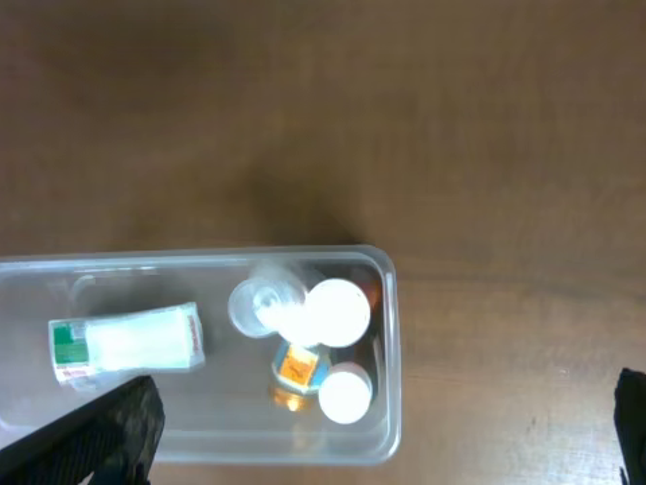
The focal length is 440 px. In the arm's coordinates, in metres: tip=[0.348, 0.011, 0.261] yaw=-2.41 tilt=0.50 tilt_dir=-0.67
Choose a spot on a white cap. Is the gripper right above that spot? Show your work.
White cap: at (346, 384)
Spot straight below the gripper: (403, 302)
Gap right in the picture ≈ -0.030 m
Gap up in the picture ≈ -0.039 m
Picture right, in the arm's axes = (cos(yaw), sin(yaw)) = (cos(-2.41), sin(-2.41)) = (-0.744, -0.668)
Picture up, in the arm's axes = (-sin(yaw), cos(yaw)) = (0.668, -0.744)
Move = gap right * picture right + gap up * picture up = -0.030 * (-0.744, -0.668) + (-0.039) * (0.668, -0.744) = (-0.004, 0.049) m
Target = tip + move = (0.348, 0.011) + (-0.004, 0.049) = (0.344, 0.060) m
Length of the move = sqrt((-0.004)^2 + 0.049^2) = 0.049 m
Lined up (within 0.02 m)? 0.049 >= 0.02, so no
